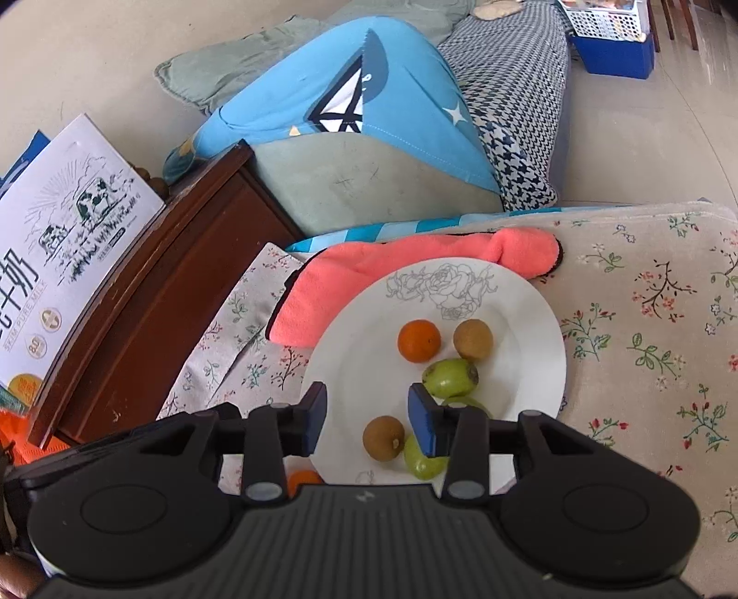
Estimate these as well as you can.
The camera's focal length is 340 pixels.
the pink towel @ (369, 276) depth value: 329 mm
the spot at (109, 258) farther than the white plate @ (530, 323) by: 142 mm
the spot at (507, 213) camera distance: 328 mm
